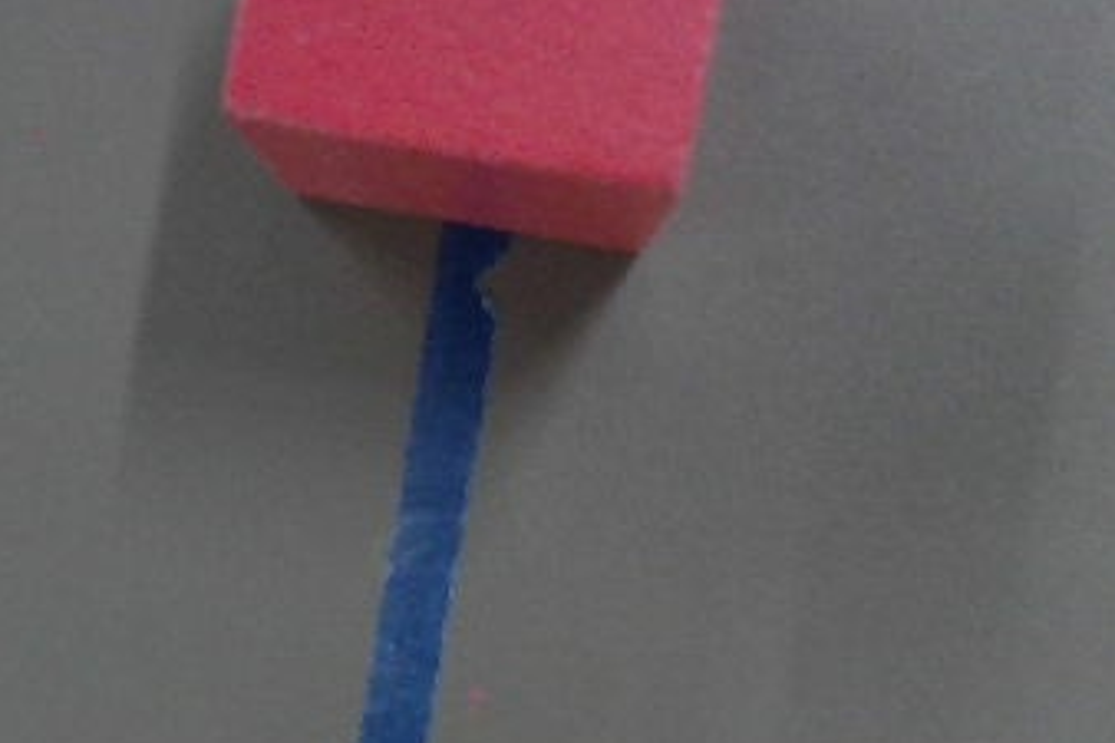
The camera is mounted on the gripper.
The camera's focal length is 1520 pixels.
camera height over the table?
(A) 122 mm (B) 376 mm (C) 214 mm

C

